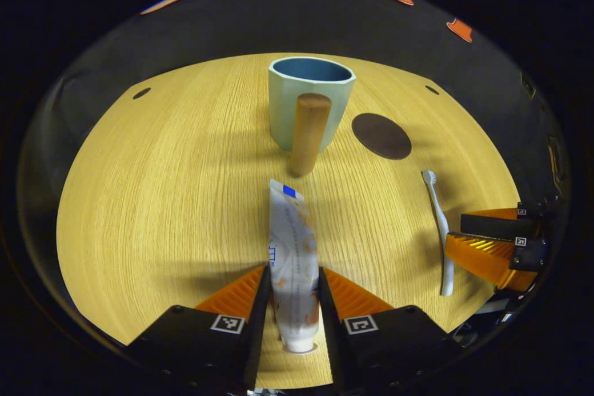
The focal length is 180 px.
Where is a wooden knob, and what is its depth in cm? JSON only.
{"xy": [313, 103], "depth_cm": 8.7}
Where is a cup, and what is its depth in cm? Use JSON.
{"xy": [301, 74], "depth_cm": 14.7}
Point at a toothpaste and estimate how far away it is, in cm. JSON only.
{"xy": [293, 246], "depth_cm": 12.8}
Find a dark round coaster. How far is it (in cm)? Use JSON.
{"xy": [382, 136], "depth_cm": 19.9}
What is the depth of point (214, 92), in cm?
24.2
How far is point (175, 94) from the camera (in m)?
0.253
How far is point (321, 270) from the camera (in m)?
0.126
